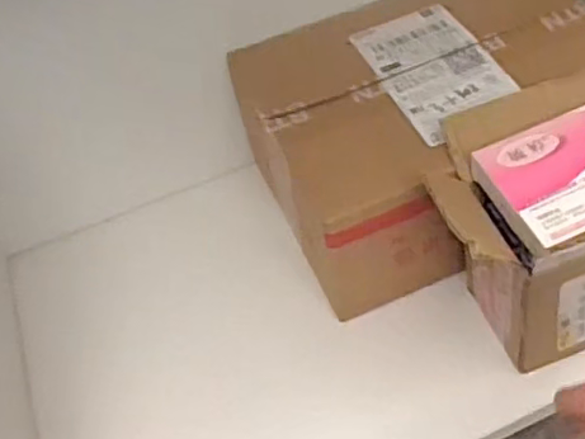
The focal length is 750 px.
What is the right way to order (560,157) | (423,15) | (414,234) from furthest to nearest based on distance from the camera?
(423,15) > (414,234) > (560,157)

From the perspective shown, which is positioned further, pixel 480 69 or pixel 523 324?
pixel 480 69

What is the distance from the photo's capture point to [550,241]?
0.374 meters

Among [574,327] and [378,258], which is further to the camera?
[378,258]

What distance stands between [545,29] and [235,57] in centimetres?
22.1

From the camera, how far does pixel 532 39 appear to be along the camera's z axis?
50.4 centimetres

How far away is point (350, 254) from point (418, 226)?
0.047m

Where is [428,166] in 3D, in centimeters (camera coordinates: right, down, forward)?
(8.2, -3.2, 45.2)

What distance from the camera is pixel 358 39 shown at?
1.777 ft

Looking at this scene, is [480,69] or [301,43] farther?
[301,43]

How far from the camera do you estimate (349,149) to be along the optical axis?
47.5 centimetres

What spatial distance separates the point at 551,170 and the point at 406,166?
3.53 inches

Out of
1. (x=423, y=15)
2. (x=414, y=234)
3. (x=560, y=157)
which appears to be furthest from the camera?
(x=423, y=15)

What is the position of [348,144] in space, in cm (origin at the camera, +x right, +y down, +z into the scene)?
(3.6, -4.8, 47.7)

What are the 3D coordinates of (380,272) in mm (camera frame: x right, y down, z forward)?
(58, 35, 491)

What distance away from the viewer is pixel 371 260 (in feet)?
1.603

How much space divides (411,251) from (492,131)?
9.6 cm

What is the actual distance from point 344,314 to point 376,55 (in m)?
0.181

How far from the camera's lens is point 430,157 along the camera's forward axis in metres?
0.455

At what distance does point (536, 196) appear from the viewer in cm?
39.7

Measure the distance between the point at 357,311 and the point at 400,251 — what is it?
55 mm

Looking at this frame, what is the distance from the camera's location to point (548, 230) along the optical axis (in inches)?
14.92

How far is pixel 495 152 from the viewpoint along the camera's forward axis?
16.69 inches
